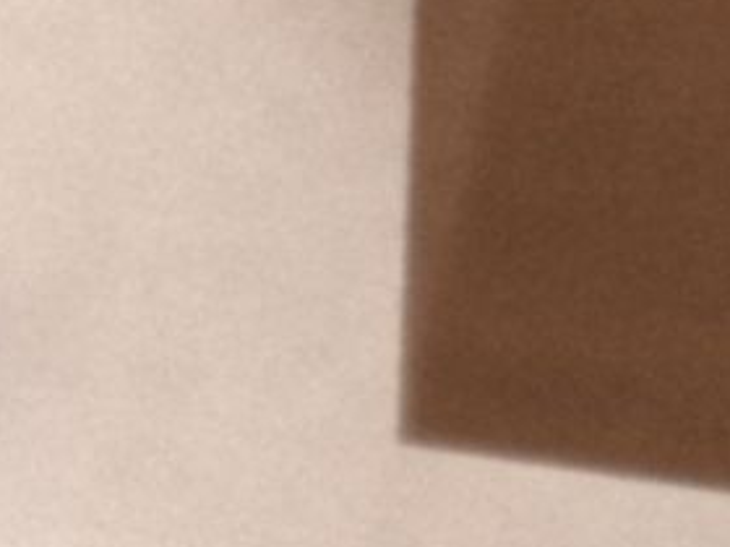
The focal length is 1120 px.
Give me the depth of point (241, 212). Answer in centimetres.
Roughly 9.2 centimetres
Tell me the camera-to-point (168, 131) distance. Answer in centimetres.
Roughly 8.8 centimetres
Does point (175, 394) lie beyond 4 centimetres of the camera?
Yes
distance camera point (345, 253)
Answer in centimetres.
Roughly 9.3 centimetres
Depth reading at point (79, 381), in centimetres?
Roughly 10.2 centimetres
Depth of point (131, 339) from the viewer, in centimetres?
Roughly 9.9 centimetres
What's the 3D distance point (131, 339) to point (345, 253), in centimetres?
Roughly 2.1 centimetres
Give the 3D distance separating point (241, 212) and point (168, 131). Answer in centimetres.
Roughly 0.9 centimetres
